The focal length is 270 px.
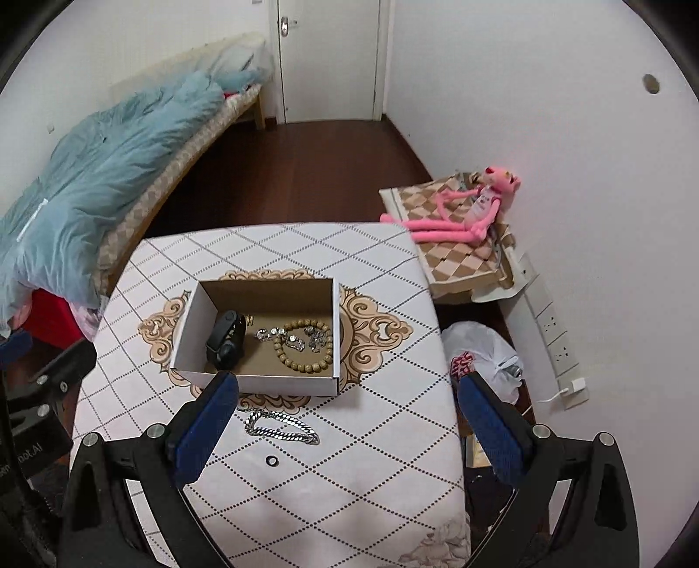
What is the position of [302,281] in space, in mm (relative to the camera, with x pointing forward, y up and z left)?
(315, 19, 52)

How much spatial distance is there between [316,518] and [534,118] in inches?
37.36

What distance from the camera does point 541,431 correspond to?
0.062 metres

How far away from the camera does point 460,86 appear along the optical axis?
790mm

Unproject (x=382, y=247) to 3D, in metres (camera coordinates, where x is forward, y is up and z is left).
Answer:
(0.445, 0.084, -0.059)

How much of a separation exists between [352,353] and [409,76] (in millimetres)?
1851

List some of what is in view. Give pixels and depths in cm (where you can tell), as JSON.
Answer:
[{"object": "white patterned table", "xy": [371, 459], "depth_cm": 25.8}, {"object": "silver chain", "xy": [282, 431]}, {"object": "black wristband", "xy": [226, 339], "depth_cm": 29.1}, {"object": "wooden bead bracelet", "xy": [306, 368]}, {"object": "white plastic bag", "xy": [481, 358], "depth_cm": 61.6}, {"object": "open cardboard box", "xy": [258, 380], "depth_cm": 24.9}]

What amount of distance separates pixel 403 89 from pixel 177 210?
1.692 meters

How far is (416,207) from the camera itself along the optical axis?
869mm

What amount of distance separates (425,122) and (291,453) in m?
1.613

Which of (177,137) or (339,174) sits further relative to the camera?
(339,174)

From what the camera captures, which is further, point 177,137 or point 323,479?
point 177,137

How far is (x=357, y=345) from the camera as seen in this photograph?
1.119 feet

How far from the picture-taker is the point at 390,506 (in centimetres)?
22.5

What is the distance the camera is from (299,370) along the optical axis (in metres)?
0.317

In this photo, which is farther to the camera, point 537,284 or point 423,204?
point 423,204

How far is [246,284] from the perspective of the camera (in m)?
0.316

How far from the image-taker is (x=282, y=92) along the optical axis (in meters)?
1.780
